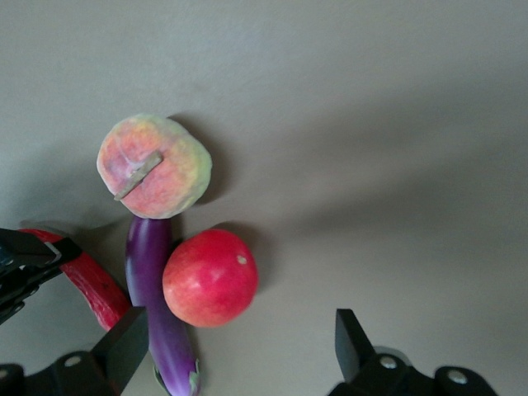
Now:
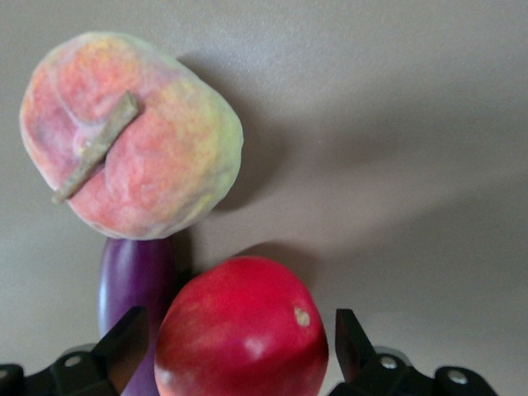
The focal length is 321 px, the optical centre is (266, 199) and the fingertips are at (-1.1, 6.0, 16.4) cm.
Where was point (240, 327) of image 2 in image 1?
[209, 263]
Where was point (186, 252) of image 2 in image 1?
[178, 227]
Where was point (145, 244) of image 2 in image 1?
[155, 222]
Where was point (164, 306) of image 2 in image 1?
[167, 256]
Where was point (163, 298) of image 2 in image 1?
[166, 252]
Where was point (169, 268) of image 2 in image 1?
[169, 236]
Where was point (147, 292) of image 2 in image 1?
[156, 249]
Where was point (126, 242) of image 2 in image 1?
[145, 221]
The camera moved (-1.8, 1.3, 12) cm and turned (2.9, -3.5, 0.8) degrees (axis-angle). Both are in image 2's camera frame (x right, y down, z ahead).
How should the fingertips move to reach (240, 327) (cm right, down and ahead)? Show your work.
Match in image 1: (209, 263)
Lens distortion: small
With the camera's turn undone = (209, 263) rotated by (-2.9, 3.5, -0.8) degrees = (230, 280)
Parallax in y = 280 - 327 = -47 px
Pixels from centre = 280 - 199 = 81 px
Depth = (focal length * move down - pixels from centre * move ahead) / parallax = (321 * 1.3 - 81 * 12) / (-47) = (417.3 - 972) / (-47) = -554.7 / (-47) = 11.8 cm
Right of the camera = (x - centre x) * depth / focal length = (240 - 266) * 11.8 / 321 = -1.0 cm
Down from the camera = (y - centre y) * depth / focal length = (327 - 199) * 11.8 / 321 = 4.7 cm
From the fingertips = (right, down, depth) - fingertips = (-1.0, 4.7, 11.8) - (-1.1, 6.0, 16.4) = (0.1, -1.3, -4.6) cm
Between the fingers? maybe
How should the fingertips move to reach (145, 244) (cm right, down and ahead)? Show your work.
Match in image 1: (155, 222)
Lens distortion: small
With the camera's turn undone = (155, 222) rotated by (-2.9, 3.5, -0.8) degrees = (176, 239)
Parallax in x = 176 - 145 = 31 px
Pixels from centre = 176 - 266 = -90 px
Depth = (focal length * move right - pixels from centre * move ahead) / parallax = (321 * (-1.8) - (-90) * 12) / 31 = (-577.8 - (-1080)) / 31 = 502.2 / 31 = 16.2 cm
Right of the camera = (x - centre x) * depth / focal length = (145 - 266) * 16.2 / 321 = -6.1 cm
Down from the camera = (y - centre y) * depth / focal length = (244 - 199) * 16.2 / 321 = 2.3 cm
From the fingertips = (right, down, depth) - fingertips = (-6.1, 2.3, 16.2) - (-1.1, 6.0, 16.4) = (-5.0, -3.7, -0.2) cm
Between the fingers? no
